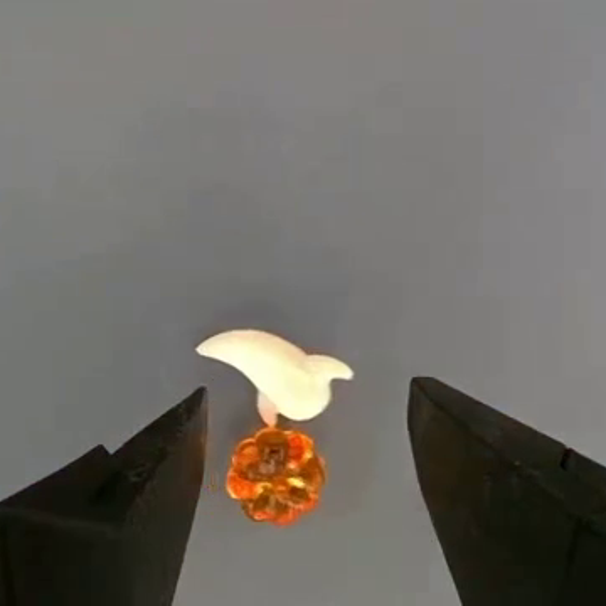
the orange pumpkin located at (275, 475) - width: 2 cm
measured depth of the orange pumpkin located at (275, 475): 13 cm
the white ghost located at (276, 371) distance from lens: 12 cm
